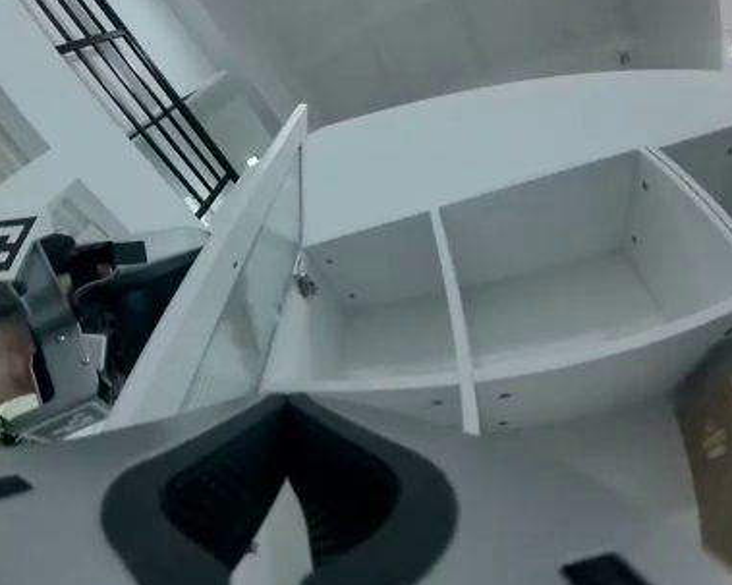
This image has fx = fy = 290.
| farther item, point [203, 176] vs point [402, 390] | Point [203, 176]. |
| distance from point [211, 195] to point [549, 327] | 2.27 metres. |
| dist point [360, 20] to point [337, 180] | 3.76 metres. |
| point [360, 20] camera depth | 3.18 metres. |
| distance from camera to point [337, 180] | 1.36 metres. |
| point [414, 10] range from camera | 3.09 metres. |
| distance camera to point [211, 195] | 1.99 metres. |
